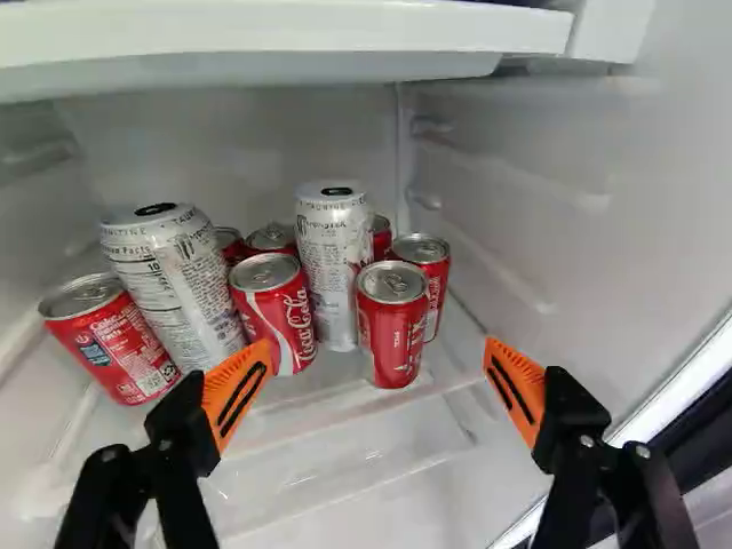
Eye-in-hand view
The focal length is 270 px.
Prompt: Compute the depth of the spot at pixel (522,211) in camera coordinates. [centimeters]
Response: 22.4 centimeters.

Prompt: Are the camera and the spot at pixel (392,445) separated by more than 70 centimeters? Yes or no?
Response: No.

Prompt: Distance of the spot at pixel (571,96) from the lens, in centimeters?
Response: 16.9 centimeters.

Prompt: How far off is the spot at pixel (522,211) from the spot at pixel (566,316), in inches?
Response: 3.5 inches.

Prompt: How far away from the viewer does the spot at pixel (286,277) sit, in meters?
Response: 0.216 meters.

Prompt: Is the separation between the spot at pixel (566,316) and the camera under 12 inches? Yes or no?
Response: Yes.

